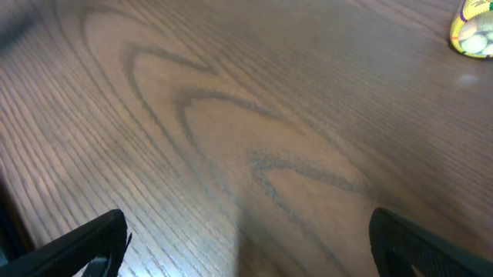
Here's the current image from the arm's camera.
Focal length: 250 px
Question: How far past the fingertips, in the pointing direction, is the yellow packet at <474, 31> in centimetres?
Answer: 17.2

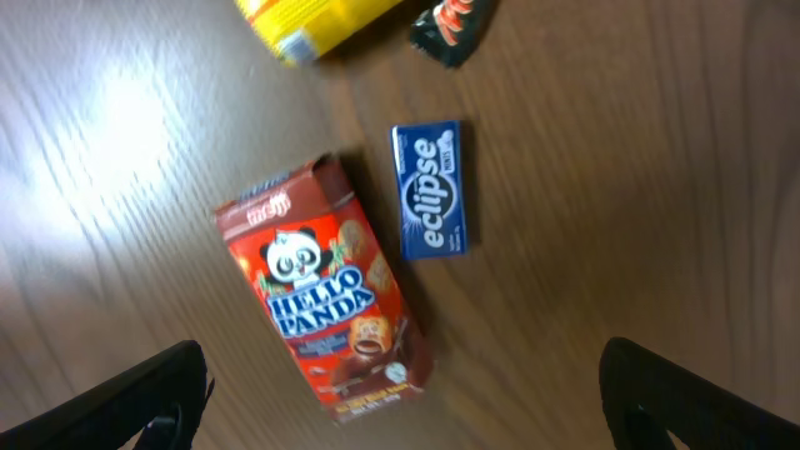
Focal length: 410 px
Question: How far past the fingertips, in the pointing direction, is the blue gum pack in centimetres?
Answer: 14.3

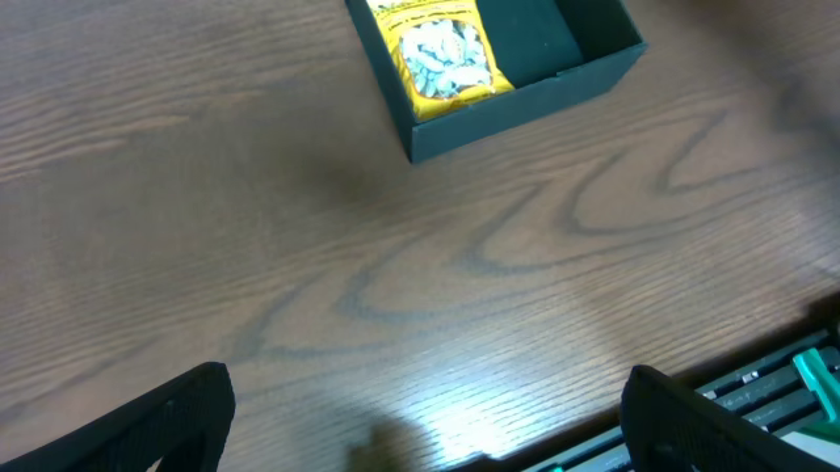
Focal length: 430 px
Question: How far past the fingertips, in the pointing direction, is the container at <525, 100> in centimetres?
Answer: 28.6

